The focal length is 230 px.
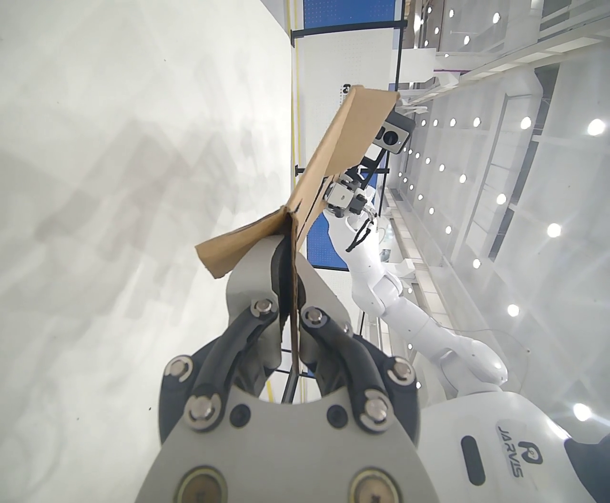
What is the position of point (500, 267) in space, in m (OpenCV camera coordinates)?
(3.643, 0.205, 3.785)

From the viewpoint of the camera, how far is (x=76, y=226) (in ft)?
0.45

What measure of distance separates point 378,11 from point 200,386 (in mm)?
3294

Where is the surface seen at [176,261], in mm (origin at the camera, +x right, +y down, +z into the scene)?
(-120, 6, 235)

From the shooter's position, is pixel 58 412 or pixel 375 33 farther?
pixel 375 33

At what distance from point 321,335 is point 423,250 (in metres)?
6.63

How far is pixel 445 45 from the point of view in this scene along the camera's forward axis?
4.10m

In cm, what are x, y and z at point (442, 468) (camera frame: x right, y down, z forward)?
(23.4, 32.9, 32.1)

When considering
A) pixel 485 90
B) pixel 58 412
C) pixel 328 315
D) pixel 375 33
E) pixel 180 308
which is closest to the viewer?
pixel 328 315

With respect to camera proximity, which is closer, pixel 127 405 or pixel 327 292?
pixel 327 292

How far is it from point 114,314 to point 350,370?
7.33 inches

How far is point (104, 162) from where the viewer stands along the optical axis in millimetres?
149

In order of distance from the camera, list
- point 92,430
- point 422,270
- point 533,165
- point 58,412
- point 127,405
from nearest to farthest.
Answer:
1. point 58,412
2. point 92,430
3. point 127,405
4. point 533,165
5. point 422,270

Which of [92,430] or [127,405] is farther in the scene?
[127,405]

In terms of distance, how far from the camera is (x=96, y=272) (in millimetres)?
154

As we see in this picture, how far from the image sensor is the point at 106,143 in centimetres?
15.0

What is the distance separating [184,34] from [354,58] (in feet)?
9.73

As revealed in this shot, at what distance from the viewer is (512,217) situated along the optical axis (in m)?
3.61

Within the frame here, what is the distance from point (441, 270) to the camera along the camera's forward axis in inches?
204.24

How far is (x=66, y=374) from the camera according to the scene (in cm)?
13.7

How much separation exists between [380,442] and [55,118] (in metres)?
0.21

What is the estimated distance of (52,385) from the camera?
0.13 metres

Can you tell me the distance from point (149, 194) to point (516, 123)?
5.42 metres
